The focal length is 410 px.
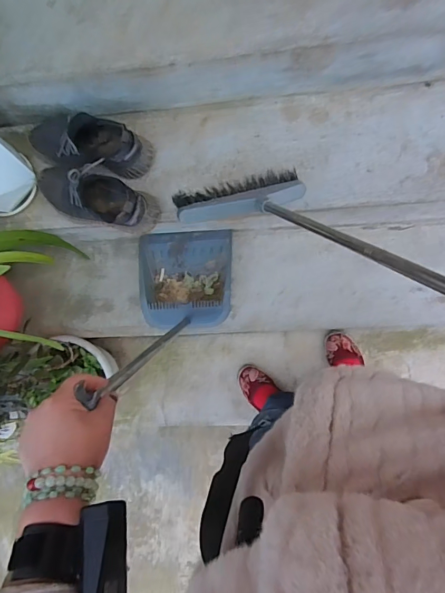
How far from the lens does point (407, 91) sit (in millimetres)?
847

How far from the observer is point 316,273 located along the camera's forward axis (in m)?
1.022

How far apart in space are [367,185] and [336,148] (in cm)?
10.2

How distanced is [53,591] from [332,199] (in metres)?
0.794

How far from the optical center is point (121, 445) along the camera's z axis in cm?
152.8

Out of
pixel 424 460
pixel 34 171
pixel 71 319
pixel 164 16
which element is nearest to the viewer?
pixel 424 460

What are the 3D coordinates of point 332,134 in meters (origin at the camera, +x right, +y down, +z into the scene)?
(0.233, -0.343, 0.867)

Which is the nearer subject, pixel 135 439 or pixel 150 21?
pixel 150 21

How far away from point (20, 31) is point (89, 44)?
0.506 feet

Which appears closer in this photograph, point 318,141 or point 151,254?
point 318,141

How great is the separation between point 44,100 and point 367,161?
2.297 ft

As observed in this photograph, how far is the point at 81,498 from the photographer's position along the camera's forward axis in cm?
34.7

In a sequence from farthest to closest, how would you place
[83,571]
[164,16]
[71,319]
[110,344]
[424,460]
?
[110,344] → [71,319] → [164,16] → [83,571] → [424,460]

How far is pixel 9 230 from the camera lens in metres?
0.954

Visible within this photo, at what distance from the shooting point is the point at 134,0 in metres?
0.759

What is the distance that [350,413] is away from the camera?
0.322 meters

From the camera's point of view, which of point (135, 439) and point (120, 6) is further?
point (135, 439)

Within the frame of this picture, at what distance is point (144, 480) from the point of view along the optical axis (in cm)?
150.1

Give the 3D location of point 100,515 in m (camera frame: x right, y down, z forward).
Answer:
(-0.094, 0.168, 0.314)

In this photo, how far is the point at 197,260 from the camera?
1.039 m

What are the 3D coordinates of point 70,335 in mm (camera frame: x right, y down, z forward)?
(-417, 108, 1126)

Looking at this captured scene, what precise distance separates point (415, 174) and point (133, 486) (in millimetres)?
1371

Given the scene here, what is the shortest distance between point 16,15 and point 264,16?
48.9 centimetres
